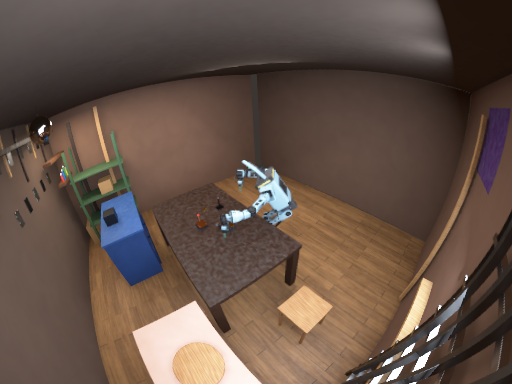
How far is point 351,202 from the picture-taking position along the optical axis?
3741 mm

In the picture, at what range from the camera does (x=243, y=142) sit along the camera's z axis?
197.03 inches

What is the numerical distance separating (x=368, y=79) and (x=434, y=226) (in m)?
2.599

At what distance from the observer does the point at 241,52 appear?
4.852ft

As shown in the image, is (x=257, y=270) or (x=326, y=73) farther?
(x=326, y=73)

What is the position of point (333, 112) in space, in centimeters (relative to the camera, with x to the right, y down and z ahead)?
(146.6, -150.4, 333.0)

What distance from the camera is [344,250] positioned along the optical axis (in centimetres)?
273.8

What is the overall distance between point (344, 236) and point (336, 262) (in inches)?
23.92

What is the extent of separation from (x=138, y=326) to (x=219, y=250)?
4.989ft

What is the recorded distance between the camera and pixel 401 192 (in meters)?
2.781

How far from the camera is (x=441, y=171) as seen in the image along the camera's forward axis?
207.5 centimetres

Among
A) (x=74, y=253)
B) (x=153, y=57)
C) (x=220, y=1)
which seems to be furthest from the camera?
(x=74, y=253)

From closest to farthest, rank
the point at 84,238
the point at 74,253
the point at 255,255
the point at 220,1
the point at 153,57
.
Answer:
the point at 220,1, the point at 153,57, the point at 255,255, the point at 74,253, the point at 84,238

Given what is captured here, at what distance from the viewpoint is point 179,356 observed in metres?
0.979

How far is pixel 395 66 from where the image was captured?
1412mm

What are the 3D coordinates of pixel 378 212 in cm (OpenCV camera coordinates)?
(236.0, 39.5, 328.5)

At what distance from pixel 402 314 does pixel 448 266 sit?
878 mm

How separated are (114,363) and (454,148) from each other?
5.257 metres

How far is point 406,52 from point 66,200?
4.951 m

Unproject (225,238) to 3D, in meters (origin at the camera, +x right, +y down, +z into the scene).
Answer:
(-0.333, 0.507, 2.094)

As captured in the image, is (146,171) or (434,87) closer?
(434,87)

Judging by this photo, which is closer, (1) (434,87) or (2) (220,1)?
(2) (220,1)

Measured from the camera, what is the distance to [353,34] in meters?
0.772
